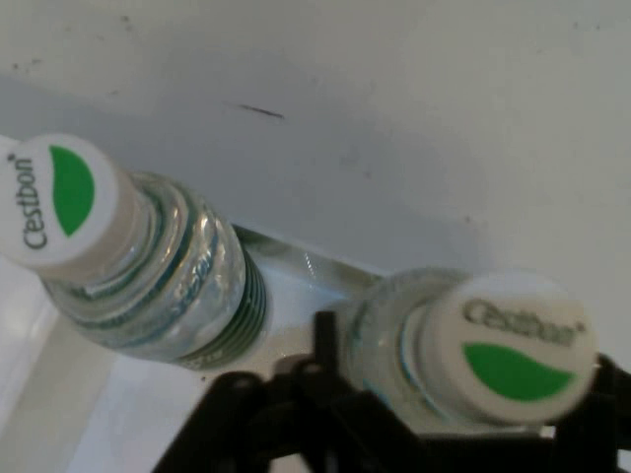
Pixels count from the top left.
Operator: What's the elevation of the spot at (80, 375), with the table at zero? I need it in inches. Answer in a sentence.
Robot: It's 1.4 inches up.
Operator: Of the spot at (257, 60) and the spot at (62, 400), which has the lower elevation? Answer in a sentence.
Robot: The spot at (257, 60) is lower.
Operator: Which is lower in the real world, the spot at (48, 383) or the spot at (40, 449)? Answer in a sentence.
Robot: The spot at (40, 449) is lower.
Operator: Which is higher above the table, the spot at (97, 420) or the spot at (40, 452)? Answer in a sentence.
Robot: The spot at (40, 452) is higher.
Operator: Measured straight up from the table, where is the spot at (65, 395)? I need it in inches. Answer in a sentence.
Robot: Its height is 1.6 inches.
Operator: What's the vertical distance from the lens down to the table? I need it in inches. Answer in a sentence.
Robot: The camera is at 12.4 inches.
